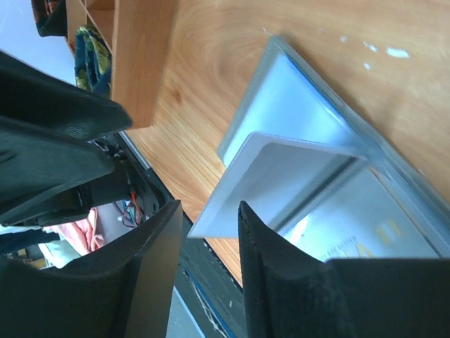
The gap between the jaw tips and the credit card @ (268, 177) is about 1.3 in.
